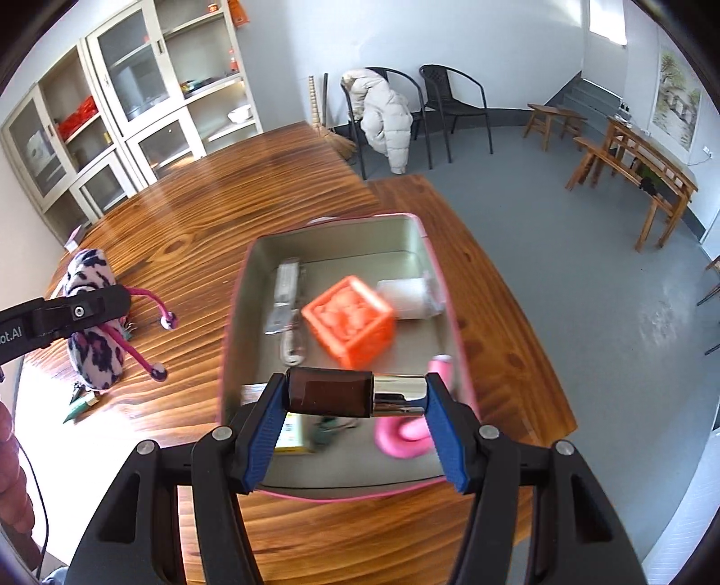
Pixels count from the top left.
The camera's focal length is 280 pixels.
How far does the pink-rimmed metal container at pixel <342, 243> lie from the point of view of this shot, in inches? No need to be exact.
12
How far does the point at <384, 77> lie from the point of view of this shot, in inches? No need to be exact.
59
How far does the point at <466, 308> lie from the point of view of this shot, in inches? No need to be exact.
24
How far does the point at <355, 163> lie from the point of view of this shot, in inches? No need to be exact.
74
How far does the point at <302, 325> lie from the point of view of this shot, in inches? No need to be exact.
11
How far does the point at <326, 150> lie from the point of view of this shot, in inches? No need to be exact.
20
